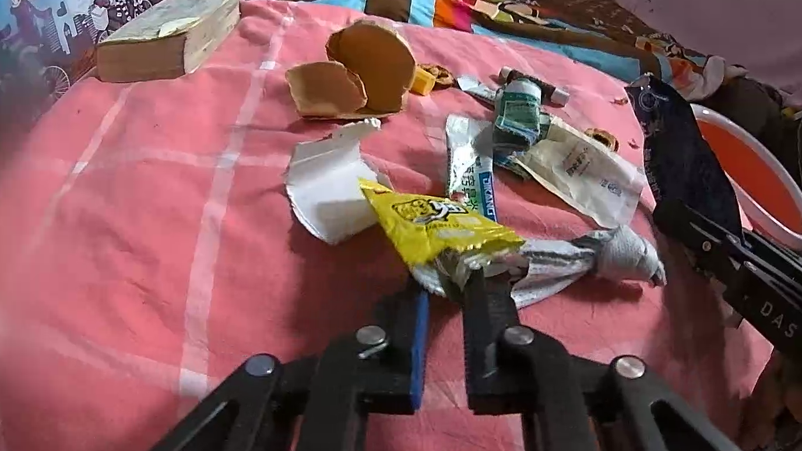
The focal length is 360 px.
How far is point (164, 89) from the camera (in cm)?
17.3
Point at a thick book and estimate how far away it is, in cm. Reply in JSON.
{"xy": [171, 40], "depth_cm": 17.5}
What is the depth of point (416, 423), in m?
0.093
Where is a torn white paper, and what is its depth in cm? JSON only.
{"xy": [328, 186], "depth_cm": 14.5}
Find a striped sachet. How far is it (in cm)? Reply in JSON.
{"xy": [471, 174], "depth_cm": 15.7}
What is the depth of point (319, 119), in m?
0.180
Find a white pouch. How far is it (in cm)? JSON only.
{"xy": [584, 168], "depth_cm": 18.0}
